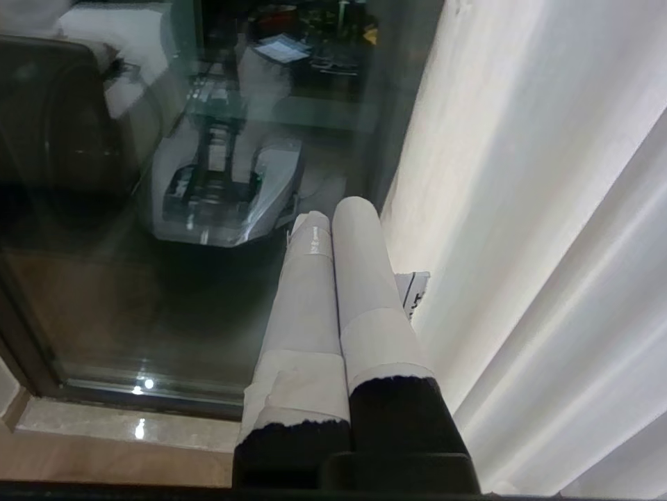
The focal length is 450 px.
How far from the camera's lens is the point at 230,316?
902 millimetres

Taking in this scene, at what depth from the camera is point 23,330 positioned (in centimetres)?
95.2

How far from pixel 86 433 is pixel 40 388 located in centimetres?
17.9

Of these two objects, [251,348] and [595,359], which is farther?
[251,348]

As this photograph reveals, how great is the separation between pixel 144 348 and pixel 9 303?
0.300 meters

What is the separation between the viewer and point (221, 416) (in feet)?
3.698

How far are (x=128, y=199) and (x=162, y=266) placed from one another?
15.8 cm

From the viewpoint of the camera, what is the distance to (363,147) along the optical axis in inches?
24.01

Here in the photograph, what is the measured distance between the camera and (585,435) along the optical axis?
772mm

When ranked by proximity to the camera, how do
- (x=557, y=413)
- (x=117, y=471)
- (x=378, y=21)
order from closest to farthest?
(x=378, y=21)
(x=557, y=413)
(x=117, y=471)

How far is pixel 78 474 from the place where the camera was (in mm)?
1011

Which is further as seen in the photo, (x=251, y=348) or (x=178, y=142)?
(x=251, y=348)

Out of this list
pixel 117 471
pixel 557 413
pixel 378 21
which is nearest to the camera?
pixel 378 21

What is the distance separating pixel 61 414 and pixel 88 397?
0.081 m

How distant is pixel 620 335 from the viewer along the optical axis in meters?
0.591

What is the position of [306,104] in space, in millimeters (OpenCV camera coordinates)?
(-35, -185, 569)

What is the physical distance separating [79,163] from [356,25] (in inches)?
17.92

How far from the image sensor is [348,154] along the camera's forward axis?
618 millimetres

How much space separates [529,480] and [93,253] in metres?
0.953

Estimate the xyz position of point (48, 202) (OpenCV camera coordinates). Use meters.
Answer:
(-0.480, -0.080, 0.709)

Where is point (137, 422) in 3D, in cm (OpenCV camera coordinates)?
(-50.6, 44.2, 110.1)

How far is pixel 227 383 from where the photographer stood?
1083mm

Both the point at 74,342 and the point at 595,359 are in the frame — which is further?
the point at 74,342
